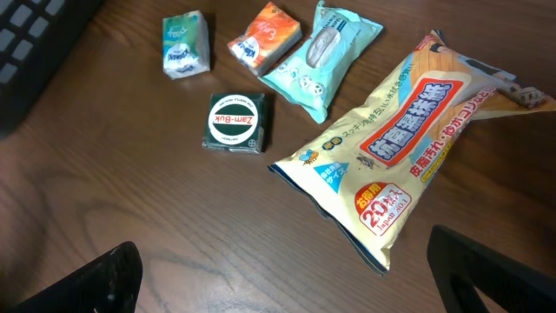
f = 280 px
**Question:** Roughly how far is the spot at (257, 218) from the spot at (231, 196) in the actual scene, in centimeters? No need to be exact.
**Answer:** The distance is about 4 cm.

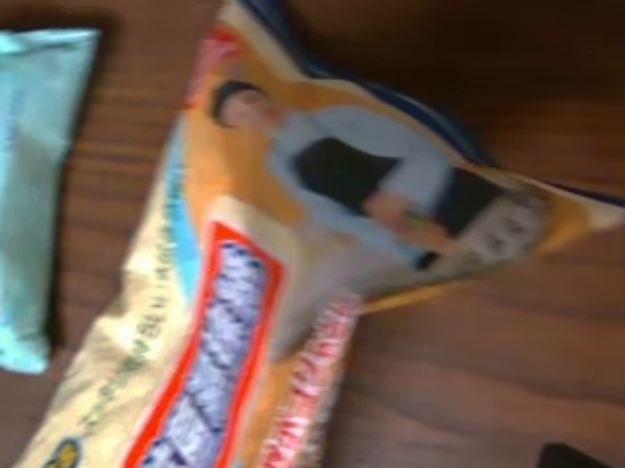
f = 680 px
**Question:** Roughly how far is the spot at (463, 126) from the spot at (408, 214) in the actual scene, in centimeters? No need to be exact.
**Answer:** The distance is about 8 cm.

